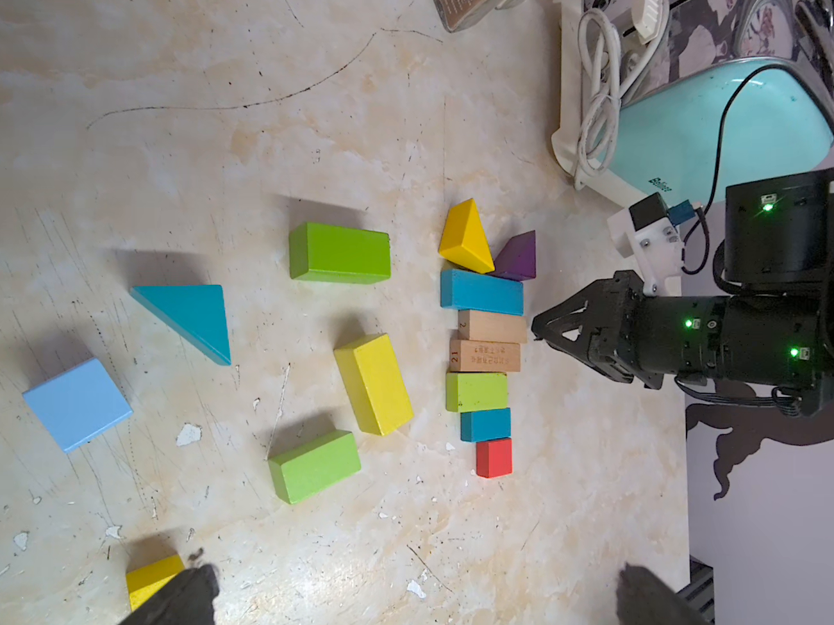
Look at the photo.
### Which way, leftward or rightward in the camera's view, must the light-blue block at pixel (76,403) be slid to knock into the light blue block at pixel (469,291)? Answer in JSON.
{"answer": "rightward"}

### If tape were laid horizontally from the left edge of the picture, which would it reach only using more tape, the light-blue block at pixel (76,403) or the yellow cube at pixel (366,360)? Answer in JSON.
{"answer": "the yellow cube"}

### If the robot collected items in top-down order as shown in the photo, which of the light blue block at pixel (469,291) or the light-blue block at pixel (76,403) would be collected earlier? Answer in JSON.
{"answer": "the light blue block"}

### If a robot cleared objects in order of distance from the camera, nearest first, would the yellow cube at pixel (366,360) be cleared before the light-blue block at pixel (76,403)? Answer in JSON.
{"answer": "no"}

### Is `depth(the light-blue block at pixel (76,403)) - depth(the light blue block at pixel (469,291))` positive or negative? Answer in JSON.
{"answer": "negative"}

